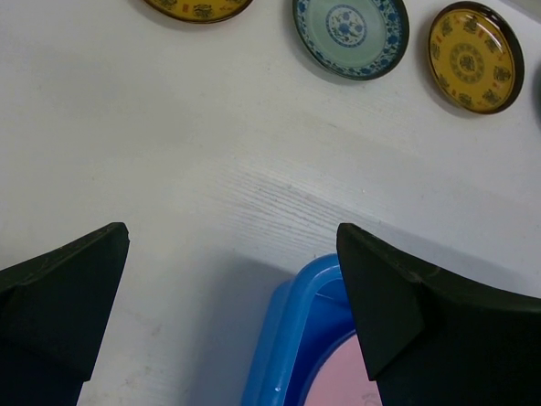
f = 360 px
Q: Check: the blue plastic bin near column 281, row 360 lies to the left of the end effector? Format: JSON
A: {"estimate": false}
